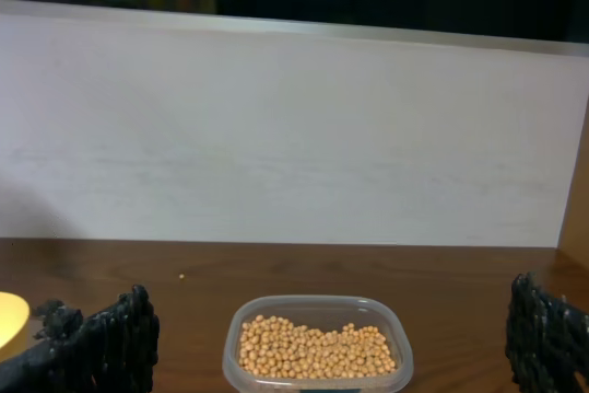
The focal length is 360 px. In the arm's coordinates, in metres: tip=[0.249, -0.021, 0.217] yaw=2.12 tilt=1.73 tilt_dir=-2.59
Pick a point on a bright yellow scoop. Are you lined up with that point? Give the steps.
Bright yellow scoop: pixel (2, 307)
Where the gripper would land if lowered straight down: below the picture
Error right in the picture ≈ -0.281 m
Error up in the picture ≈ 0.193 m
Picture right, in the arm's axes = (cos(yaw), sin(yaw)) = (cos(2.12), sin(2.12)) = (-0.522, 0.853)
Picture up, in the arm's axes = (-sin(yaw), cos(yaw)) = (-0.853, -0.522)
Move = error right × picture right + error up × picture up = -0.281 × (-0.522, 0.853) + 0.193 × (-0.853, -0.522) = (-0.018, -0.340) m
Goal = tip + move = (0.249, -0.021) + (-0.018, -0.340) = (0.231, -0.361) m
Length of the move = √((-0.018)² + (-0.340)²) = 0.340 m
Lined up (within 0.02 m)? 0.340 ≥ 0.02, so no
